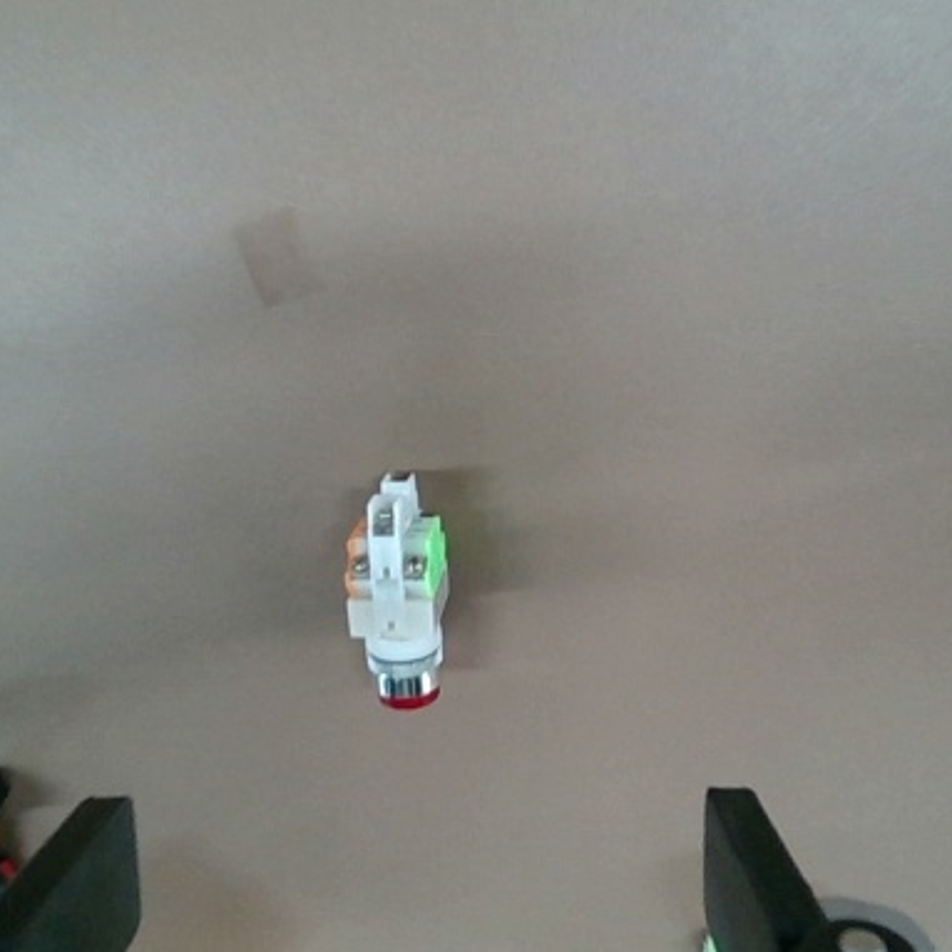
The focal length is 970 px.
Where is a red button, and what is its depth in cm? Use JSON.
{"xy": [401, 602], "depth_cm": 33.1}
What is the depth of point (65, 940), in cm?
12.5
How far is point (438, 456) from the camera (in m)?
0.348
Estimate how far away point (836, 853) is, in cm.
38.6
